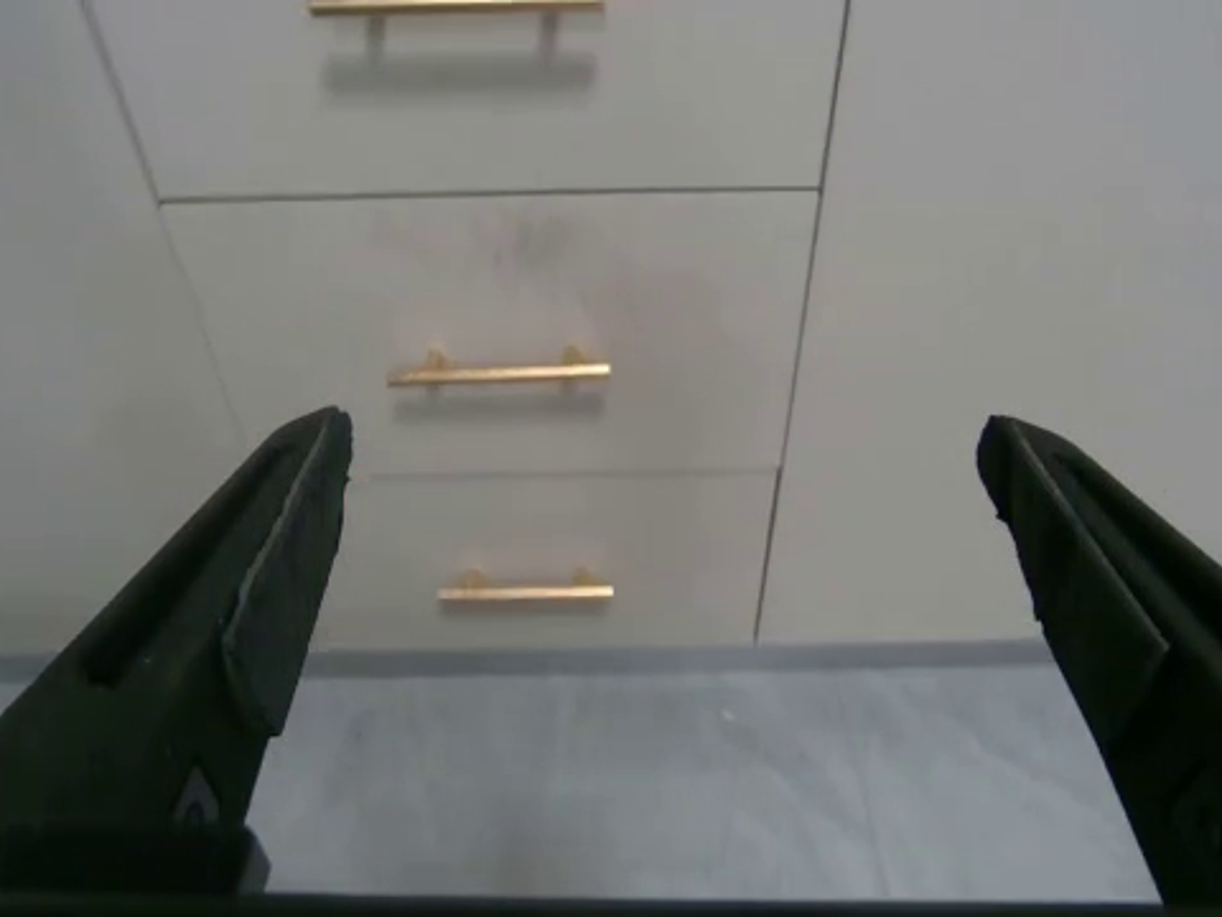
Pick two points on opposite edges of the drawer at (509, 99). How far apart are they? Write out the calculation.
True span ≈ 42.6 cm
Endpoints: (126, 99), (828, 99)
Apparent span = 828 - 126 = 702 px
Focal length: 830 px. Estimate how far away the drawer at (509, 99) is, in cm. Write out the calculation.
Depth = focal length · true span / apparent span = 830 · 42.6 / 702 = 50.4 cm
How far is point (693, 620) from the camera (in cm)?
83.6
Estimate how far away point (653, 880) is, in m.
0.75
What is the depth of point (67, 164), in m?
0.51
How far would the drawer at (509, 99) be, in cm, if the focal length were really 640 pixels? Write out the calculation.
Depth = focal length · true span / apparent span = 640 · 42.6 / 702 = 38.8 cm
